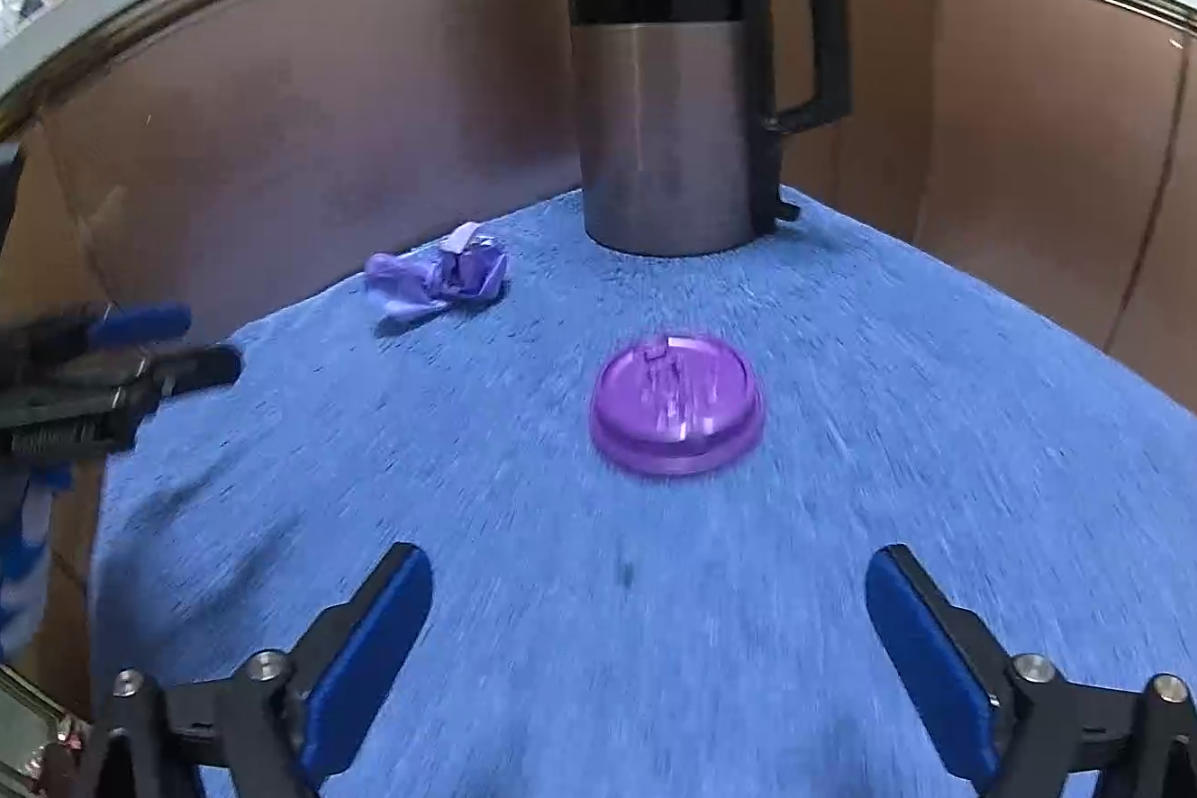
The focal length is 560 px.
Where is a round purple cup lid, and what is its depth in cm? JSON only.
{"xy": [679, 403], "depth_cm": 23.7}
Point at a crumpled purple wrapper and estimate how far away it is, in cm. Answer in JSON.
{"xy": [445, 273], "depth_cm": 33.4}
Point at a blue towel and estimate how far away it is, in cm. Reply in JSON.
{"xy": [952, 395], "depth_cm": 25.1}
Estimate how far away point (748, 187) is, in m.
0.357
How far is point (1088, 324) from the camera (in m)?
0.740
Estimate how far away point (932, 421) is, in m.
0.240
